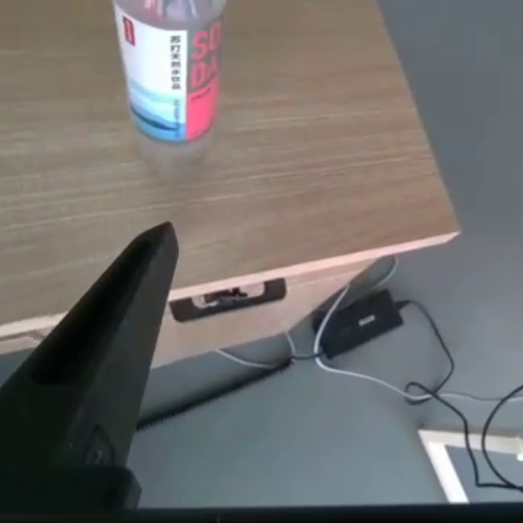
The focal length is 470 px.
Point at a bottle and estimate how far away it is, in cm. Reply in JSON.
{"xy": [170, 29], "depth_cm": 22.2}
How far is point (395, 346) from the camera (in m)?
1.181
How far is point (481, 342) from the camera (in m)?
1.252
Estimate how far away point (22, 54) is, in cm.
35.3
